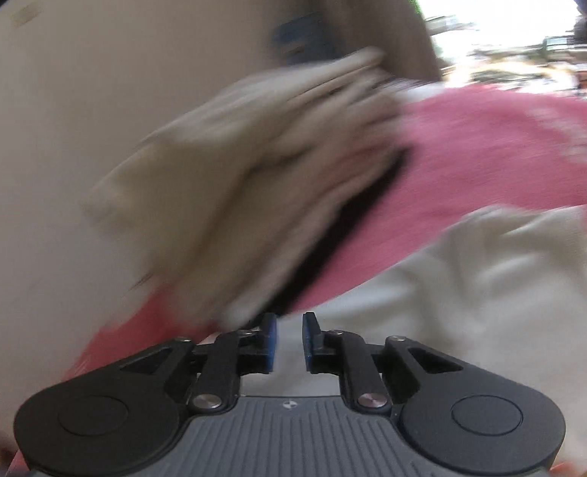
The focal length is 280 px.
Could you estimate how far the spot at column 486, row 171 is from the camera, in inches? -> 8.3 inches
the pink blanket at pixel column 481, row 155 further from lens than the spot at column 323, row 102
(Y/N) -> Y
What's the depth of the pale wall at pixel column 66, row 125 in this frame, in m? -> 0.692 metres
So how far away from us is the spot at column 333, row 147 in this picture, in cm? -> 20.9 centimetres
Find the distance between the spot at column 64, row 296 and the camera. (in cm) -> 79.2 centimetres
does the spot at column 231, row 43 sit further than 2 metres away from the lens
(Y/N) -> N
